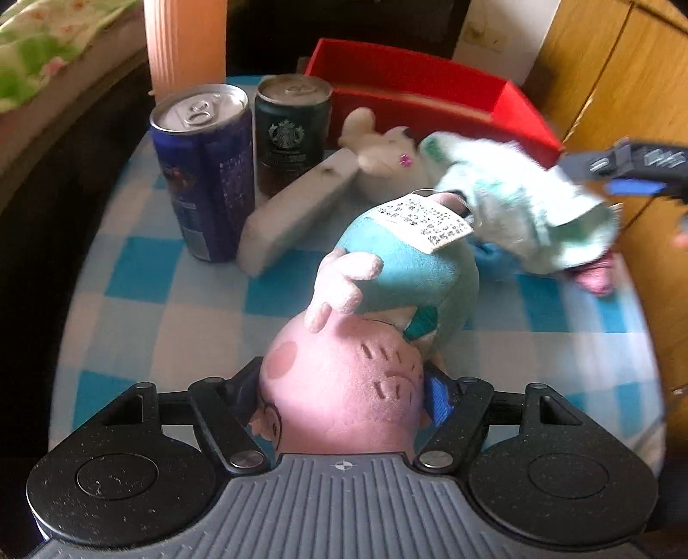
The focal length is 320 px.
- When you look at this picture and think about how far things are from the camera, which would you say is nearer, the spot at [337, 228] or the spot at [132, 317]?
- the spot at [132, 317]
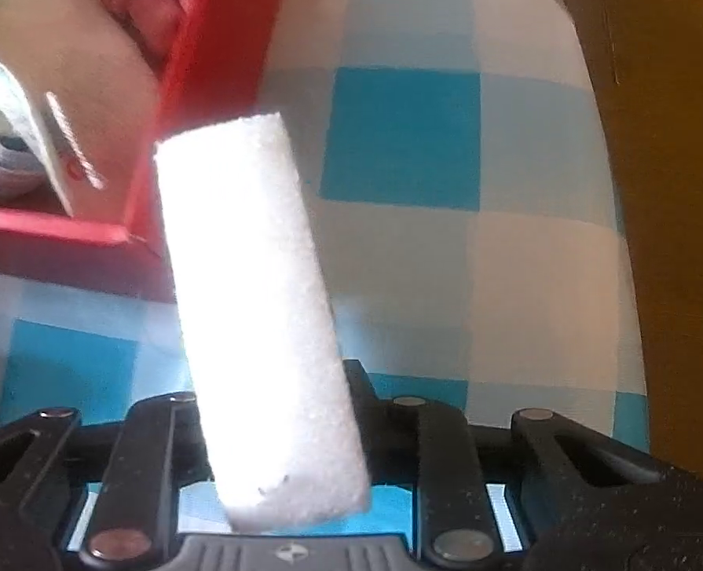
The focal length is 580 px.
- When you look at this picture and think about how far things are from the camera, which would you say is nearer, the spot at [463, 321] or the spot at [406, 33]?
- the spot at [463, 321]
